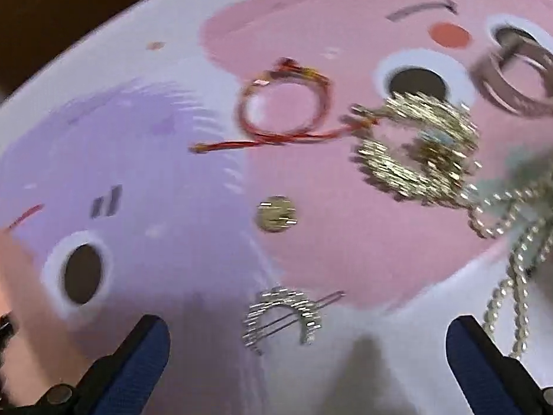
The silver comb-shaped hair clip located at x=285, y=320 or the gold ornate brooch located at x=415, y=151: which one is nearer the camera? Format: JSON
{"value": "silver comb-shaped hair clip"}

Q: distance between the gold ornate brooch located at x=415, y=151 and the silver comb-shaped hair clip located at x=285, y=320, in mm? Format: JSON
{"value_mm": 114}

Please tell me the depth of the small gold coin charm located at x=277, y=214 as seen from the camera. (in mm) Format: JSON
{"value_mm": 192}

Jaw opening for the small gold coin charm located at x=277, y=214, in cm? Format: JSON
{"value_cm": 2}

